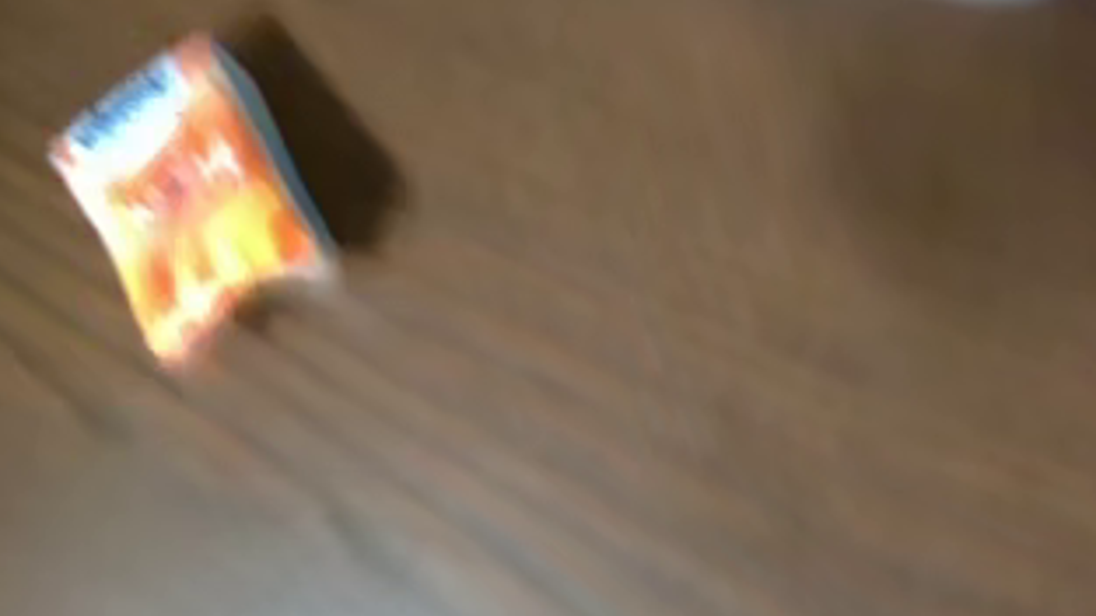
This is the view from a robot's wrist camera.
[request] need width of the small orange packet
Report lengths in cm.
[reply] 5.1
